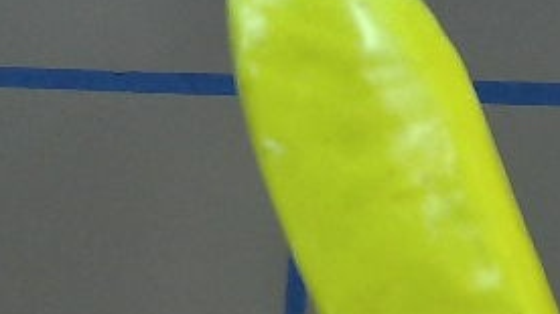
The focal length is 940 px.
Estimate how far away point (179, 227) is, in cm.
42.8
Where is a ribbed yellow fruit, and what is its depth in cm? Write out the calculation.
Pixel: (398, 211)
Endpoints: (318, 312), (534, 254)
Apparent size = sqrt((534 - 318)^2 + (312 - 254)^2) = 224 px
Actual size: about 3.4 cm
Distance from the camera = focal length * actual size / apparent size = 940 * 3.4 / 224 = 14.3 cm
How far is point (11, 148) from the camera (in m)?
0.447
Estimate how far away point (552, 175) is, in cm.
39.8
